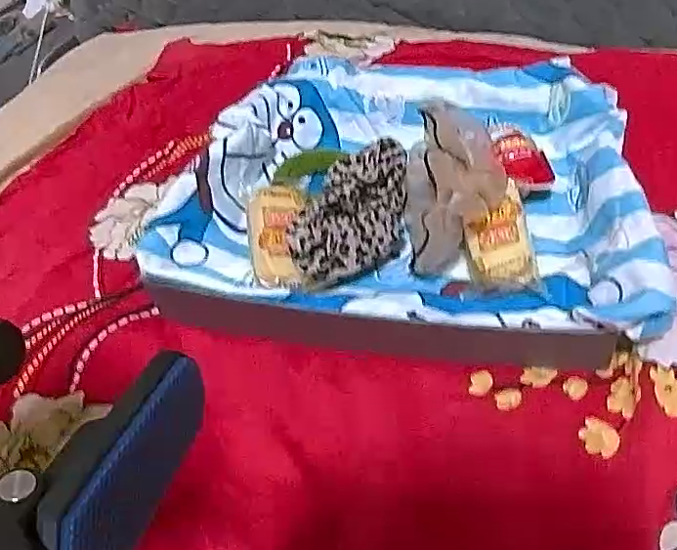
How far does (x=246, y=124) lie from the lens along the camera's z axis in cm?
45.9

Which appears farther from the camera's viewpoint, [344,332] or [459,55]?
[459,55]

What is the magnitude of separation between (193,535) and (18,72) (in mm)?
893

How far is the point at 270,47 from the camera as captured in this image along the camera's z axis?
639mm

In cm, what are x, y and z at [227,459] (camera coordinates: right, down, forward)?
(-6.5, 10.4, 32.5)

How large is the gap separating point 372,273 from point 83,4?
2.428ft

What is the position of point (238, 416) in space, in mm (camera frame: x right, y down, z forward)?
(-60, 84, 345)

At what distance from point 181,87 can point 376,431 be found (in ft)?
1.482

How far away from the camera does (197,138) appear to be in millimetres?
527

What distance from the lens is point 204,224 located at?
435 millimetres

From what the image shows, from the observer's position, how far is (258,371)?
36.6 centimetres

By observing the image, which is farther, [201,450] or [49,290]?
[49,290]

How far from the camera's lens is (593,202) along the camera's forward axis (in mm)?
363

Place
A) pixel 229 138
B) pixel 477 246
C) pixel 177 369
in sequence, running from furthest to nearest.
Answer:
pixel 229 138
pixel 477 246
pixel 177 369

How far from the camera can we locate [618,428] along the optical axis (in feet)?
0.929

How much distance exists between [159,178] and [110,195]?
4.6cm

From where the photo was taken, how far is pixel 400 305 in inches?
13.51

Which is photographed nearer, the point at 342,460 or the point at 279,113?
the point at 342,460

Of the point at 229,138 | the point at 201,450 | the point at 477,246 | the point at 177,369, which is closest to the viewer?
the point at 177,369

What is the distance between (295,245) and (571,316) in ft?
0.561

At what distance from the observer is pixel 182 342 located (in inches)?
15.48

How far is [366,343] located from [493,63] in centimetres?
36.2

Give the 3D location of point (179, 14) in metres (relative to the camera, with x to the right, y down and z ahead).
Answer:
(-0.241, -0.358, 0.780)
